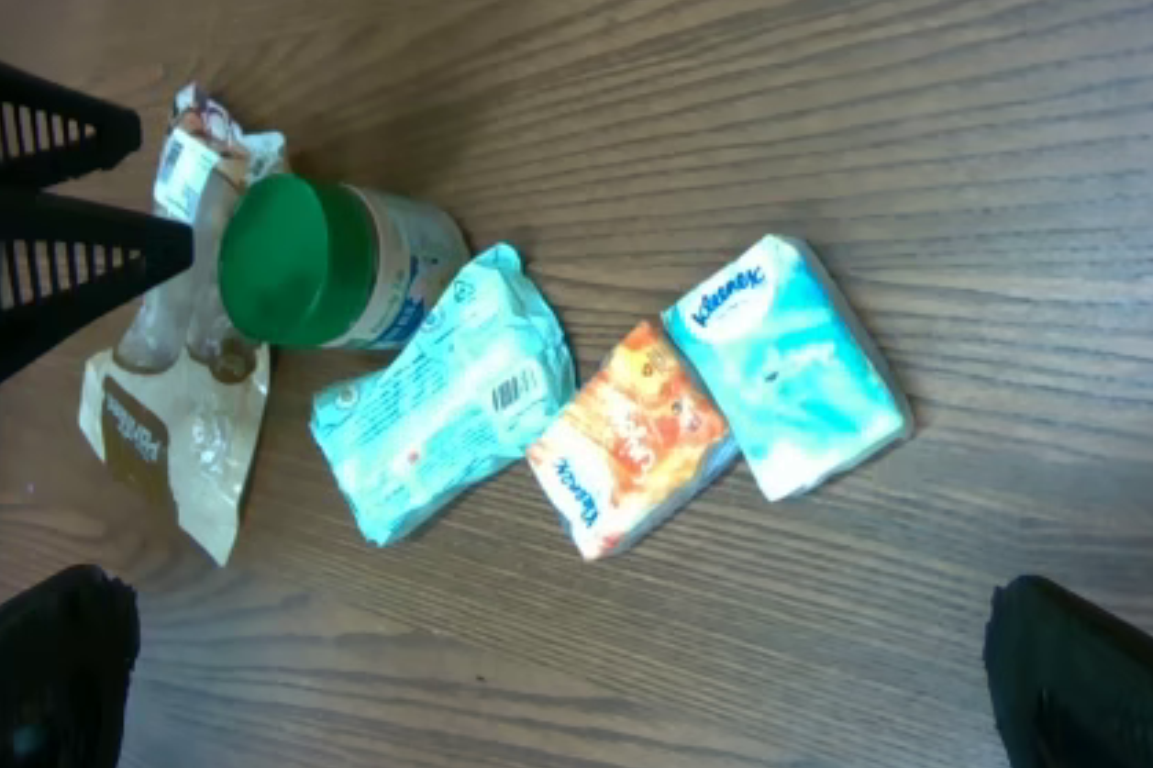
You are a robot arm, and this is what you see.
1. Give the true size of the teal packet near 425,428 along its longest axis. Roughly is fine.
12 cm
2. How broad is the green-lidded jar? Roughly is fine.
6 cm
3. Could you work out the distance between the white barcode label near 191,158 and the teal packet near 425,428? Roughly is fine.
21 cm
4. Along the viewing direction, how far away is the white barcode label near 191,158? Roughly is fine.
46 cm
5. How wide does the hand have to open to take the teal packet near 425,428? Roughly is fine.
6 cm
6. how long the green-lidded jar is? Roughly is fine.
9 cm
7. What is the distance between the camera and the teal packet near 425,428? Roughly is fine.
37 cm
